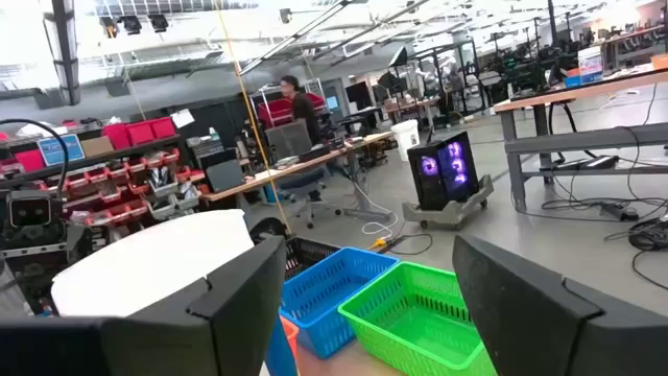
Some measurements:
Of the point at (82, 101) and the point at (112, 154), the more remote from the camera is the point at (82, 101).
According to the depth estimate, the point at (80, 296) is 0.19 meters from the camera.
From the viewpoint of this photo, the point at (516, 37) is 3.45 meters away.
